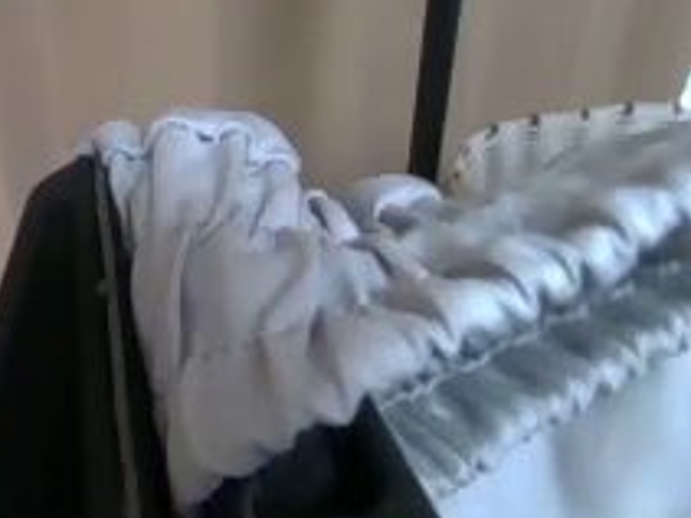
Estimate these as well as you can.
Comparing how far the surface at [237, 18] and the surface at [528, 67] are from the camera, the farther is the surface at [528, 67].
Seen from the camera, the surface at [600, 57] lies at a depth of 4 ft.
The surface at [564, 103] sits 4 ft from the camera.
The camera sees the surface at [181, 40] at a depth of 3 ft.
The surface at [571, 11] appears at a camera distance of 4 ft.
